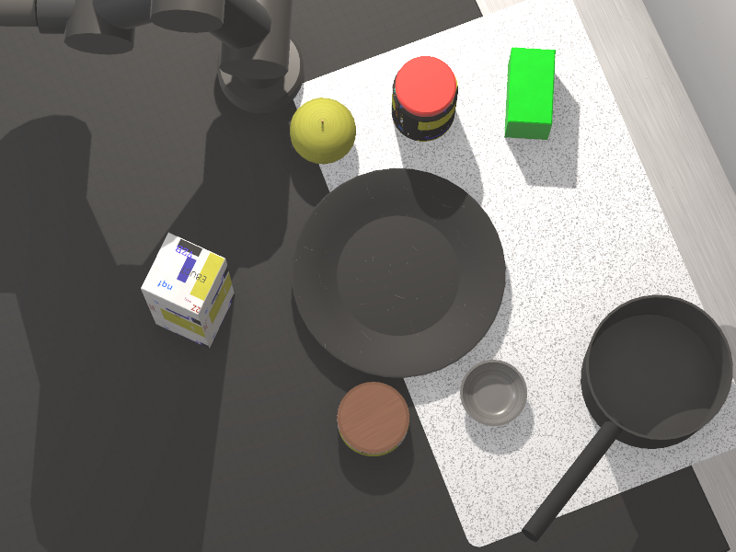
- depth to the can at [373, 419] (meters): 2.80
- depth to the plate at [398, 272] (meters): 2.86
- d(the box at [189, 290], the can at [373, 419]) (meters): 0.29
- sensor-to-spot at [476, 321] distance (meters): 2.84
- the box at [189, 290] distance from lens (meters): 2.65
